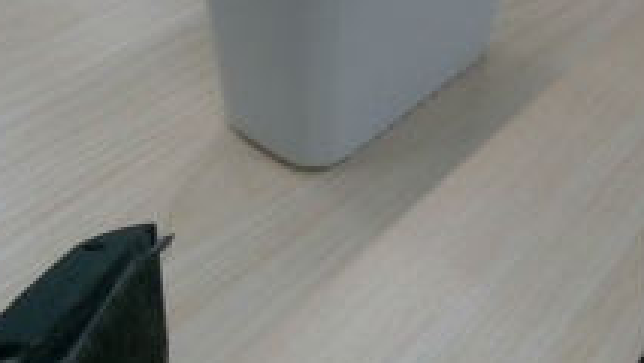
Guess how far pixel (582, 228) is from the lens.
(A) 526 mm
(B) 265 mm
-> B
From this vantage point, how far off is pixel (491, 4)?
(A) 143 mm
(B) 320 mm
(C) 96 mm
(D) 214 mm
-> B
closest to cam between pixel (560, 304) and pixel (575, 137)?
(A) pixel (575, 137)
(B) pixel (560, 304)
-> B
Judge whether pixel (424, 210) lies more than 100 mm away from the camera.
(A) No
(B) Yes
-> B
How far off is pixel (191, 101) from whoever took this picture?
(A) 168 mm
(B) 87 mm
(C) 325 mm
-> C
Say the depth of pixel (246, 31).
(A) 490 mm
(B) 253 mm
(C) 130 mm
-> B
